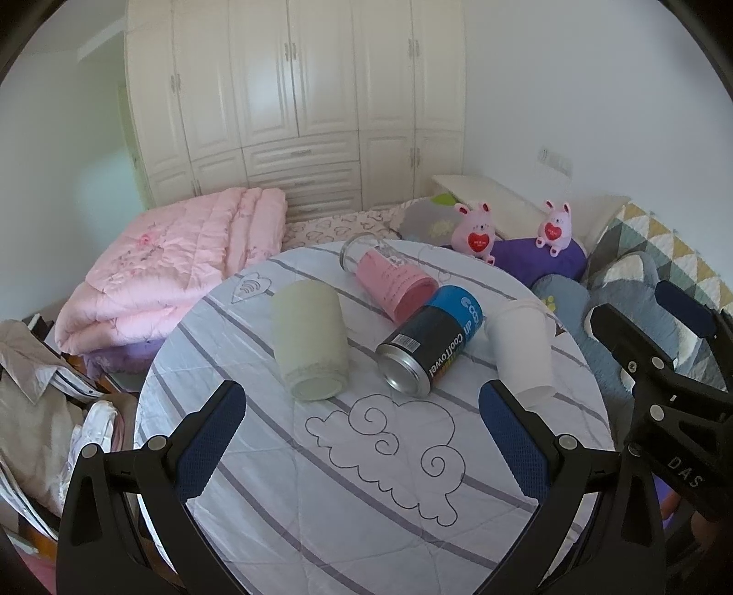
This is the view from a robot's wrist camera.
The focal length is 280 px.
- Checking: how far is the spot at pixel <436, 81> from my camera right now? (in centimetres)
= 143.1
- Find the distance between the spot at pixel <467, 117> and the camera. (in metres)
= 1.569
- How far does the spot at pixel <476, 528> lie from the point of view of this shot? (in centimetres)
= 15.3
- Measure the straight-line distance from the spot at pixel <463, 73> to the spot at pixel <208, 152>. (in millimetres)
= 1840
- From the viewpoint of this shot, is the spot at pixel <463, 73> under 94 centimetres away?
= nope
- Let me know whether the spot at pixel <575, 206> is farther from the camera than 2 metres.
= nope
